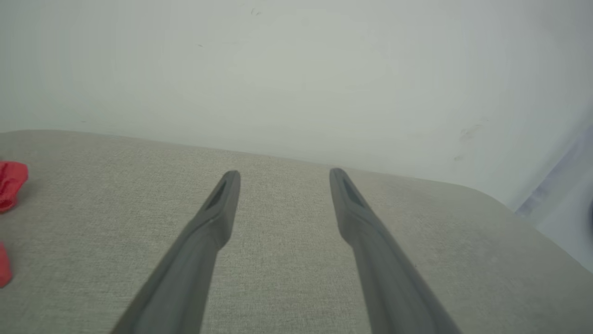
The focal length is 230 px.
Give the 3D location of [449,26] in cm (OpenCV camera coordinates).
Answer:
(39.4, -34.0, 55.5)

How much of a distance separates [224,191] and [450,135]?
82.1cm

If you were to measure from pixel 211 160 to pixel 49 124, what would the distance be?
18.71 inches

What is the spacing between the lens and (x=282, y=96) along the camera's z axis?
0.573 m

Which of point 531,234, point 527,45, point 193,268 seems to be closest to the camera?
point 193,268

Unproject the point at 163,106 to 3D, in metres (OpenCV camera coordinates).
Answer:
(-0.314, -0.129, 0.540)

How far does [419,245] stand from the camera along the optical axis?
0.318 meters

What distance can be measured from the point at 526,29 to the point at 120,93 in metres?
1.074

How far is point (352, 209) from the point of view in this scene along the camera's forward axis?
0.253 ft

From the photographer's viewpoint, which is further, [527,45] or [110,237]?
[527,45]

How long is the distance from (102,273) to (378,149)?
2.213 feet

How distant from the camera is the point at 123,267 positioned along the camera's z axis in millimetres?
197

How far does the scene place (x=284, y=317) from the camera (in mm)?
196

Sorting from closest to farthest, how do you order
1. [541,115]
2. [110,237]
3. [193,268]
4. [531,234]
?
[193,268]
[110,237]
[531,234]
[541,115]

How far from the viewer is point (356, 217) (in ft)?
0.244

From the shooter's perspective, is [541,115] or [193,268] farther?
[541,115]

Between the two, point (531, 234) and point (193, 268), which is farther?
point (531, 234)

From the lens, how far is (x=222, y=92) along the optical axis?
1.790 feet

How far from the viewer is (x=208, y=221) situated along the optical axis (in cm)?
7.7

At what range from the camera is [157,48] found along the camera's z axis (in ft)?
1.581

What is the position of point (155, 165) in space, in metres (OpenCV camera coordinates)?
(-0.210, 0.008, 0.340)

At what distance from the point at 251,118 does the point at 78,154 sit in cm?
35.1

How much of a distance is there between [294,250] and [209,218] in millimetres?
202
